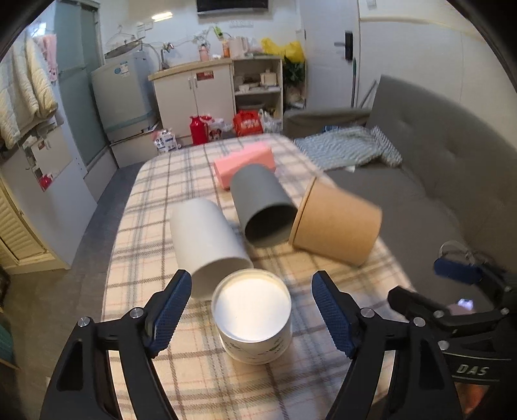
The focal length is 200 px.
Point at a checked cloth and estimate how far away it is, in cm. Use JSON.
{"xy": [205, 384], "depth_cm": 13.8}
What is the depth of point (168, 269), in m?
0.236
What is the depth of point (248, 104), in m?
1.804
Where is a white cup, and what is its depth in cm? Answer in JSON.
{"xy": [252, 301], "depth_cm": 12.5}
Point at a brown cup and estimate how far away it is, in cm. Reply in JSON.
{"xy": [336, 225], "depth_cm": 18.6}
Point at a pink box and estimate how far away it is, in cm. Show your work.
Pixel: (259, 152)
Edges: (216, 175), (272, 154)
Apparent span = sqrt((272 - 216)^2 + (175 - 154)^2) = 60 px
Real span: about 10.1 cm
Depth = focal length * real span / apparent span = 200 * 10.1 / 60 = 33.7 cm
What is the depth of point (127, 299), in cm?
20.2
